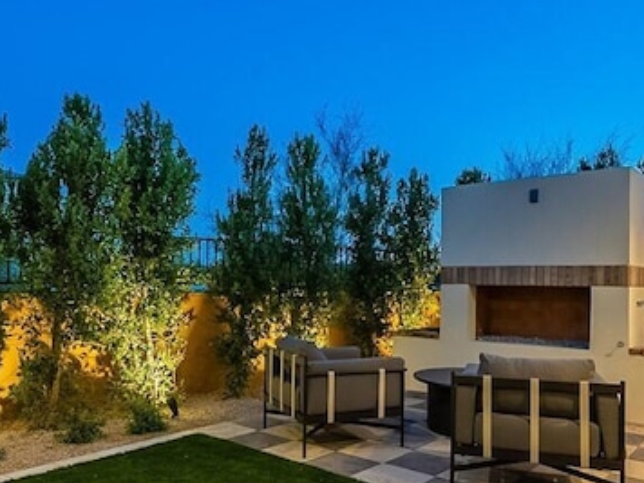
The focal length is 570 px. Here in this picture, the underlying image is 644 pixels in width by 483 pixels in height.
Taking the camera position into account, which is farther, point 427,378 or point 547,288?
point 547,288

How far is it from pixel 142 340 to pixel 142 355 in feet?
0.54

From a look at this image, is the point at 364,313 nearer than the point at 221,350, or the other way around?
the point at 221,350

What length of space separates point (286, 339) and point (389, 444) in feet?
4.75

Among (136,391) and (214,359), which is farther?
(214,359)

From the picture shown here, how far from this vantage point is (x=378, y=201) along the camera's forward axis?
9297mm

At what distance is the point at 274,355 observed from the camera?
18.8ft

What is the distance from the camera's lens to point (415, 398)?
7484 mm

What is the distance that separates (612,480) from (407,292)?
508cm

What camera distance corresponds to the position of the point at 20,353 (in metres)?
5.74

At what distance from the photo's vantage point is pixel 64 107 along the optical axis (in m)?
6.04

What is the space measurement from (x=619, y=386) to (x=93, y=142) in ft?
17.2

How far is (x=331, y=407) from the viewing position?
16.5ft

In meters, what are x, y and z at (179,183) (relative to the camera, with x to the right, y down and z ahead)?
(-1.62, -0.65, 6.49)

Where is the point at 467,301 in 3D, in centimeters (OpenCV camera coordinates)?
(197, 82, 775)

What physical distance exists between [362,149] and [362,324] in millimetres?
4159

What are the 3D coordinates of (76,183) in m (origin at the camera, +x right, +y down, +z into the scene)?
(-2.53, -0.59, 5.84)

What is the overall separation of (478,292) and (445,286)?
0.45 m

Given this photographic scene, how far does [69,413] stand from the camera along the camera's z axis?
5881mm

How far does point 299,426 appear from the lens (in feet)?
19.6

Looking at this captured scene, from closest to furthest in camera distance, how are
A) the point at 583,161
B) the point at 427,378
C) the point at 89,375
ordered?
1. the point at 427,378
2. the point at 89,375
3. the point at 583,161

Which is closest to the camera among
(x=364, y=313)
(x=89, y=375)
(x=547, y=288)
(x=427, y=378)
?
(x=427, y=378)

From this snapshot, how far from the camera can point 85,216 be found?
230 inches
